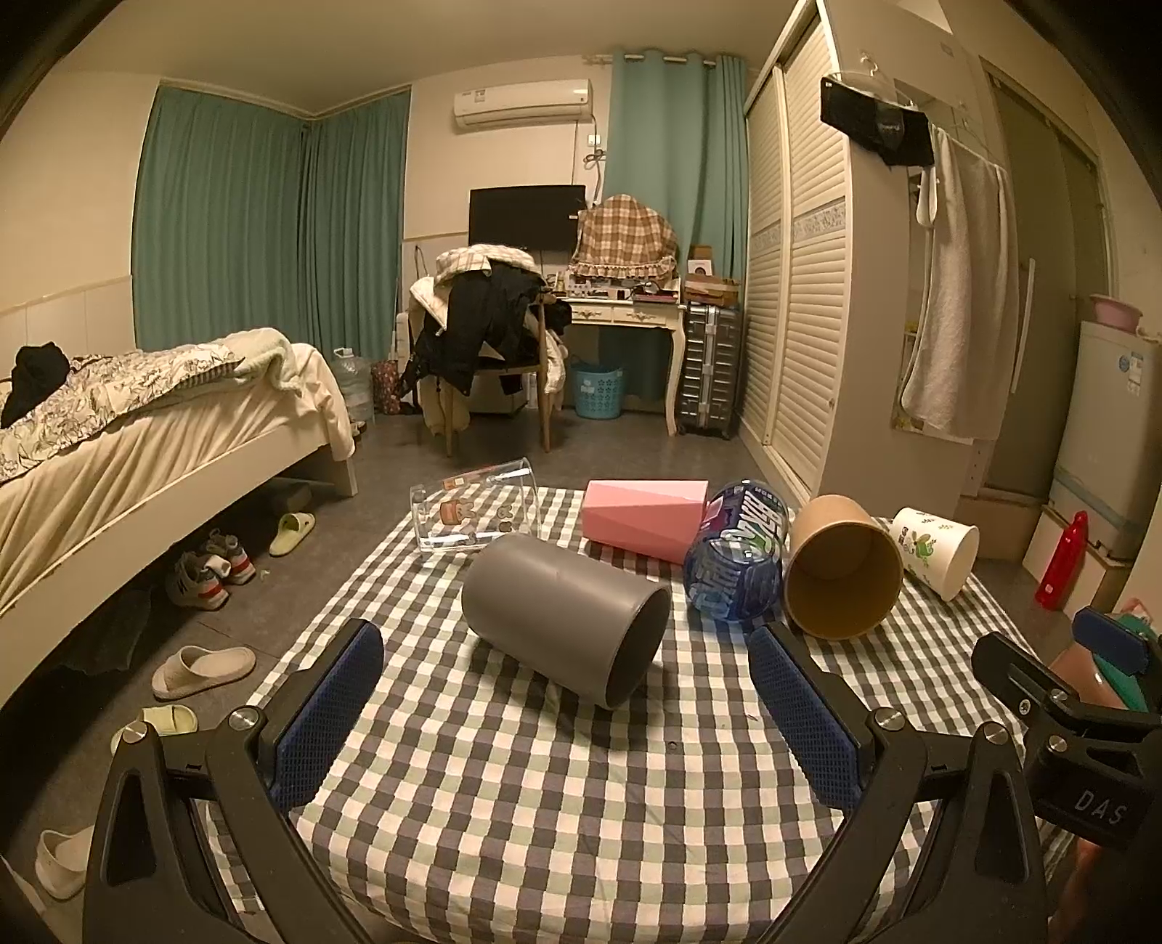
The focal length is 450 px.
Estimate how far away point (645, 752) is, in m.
0.191
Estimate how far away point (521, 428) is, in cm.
234.6
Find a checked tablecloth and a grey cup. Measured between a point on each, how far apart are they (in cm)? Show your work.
Checked tablecloth: pixel (582, 799), depth: about 16.7 cm
Grey cup: pixel (565, 623), depth: about 20.4 cm
Offset across the image: about 7.6 cm
Depth offset = 20.4 - 16.7 = 3.7 cm
Total distance = sqrt(offset across the image^2 + depth offset^2) = sqrt(7.6^2 + 3.7^2) = 8.5 cm
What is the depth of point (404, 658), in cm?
24.3
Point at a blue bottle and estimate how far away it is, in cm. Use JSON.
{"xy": [738, 556], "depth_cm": 25.9}
